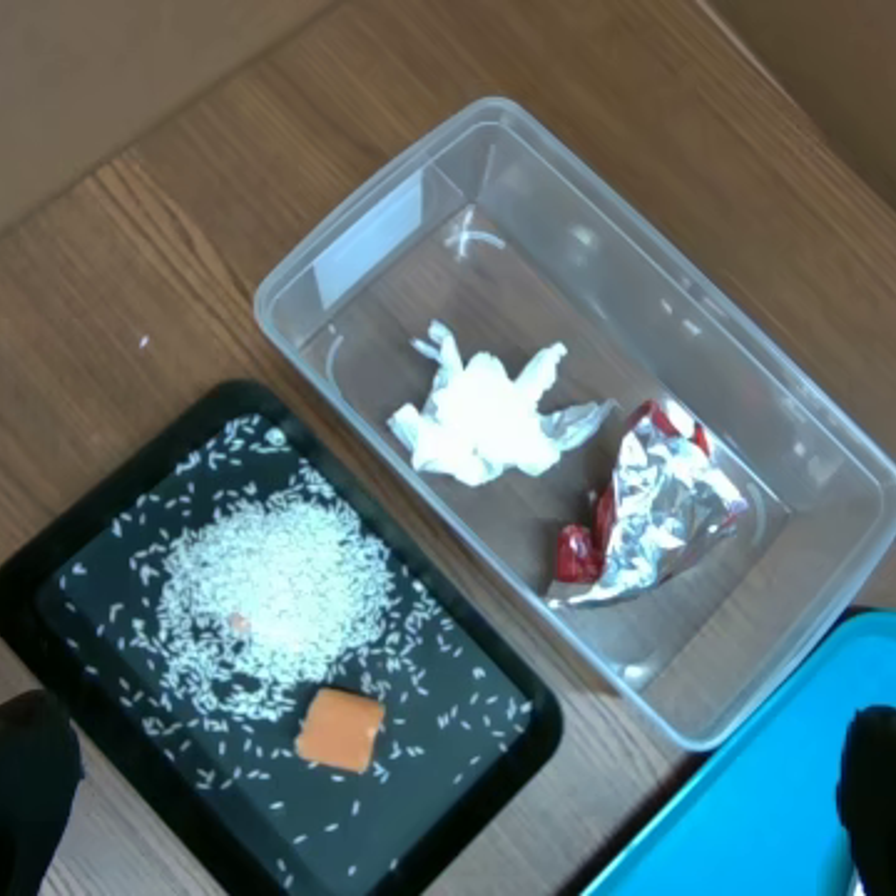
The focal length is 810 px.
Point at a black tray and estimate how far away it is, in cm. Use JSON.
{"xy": [404, 812], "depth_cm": 44.9}
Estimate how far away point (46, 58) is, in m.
0.407
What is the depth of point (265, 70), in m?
0.530
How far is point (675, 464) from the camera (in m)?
0.452
